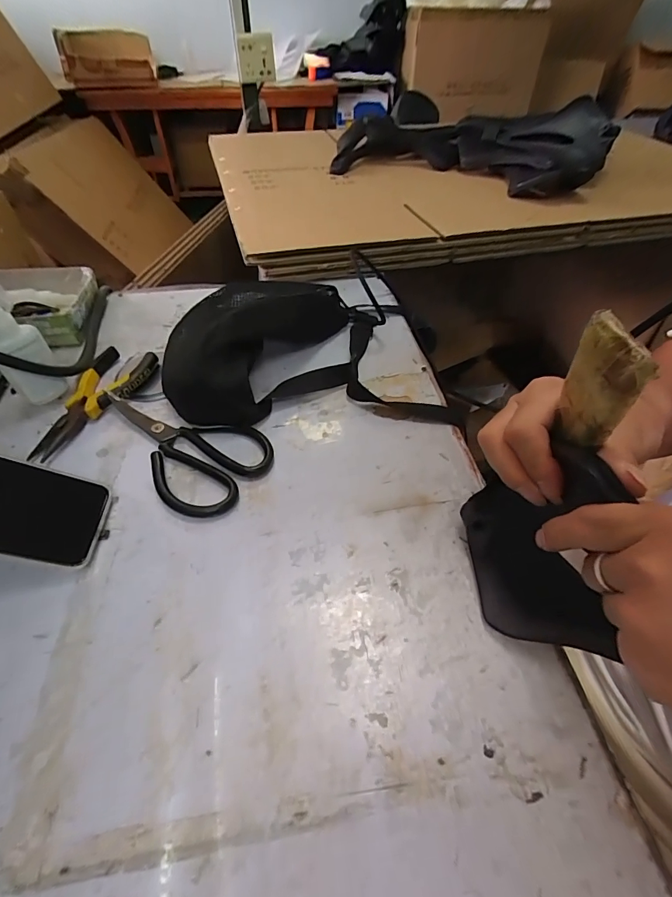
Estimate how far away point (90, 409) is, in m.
0.410
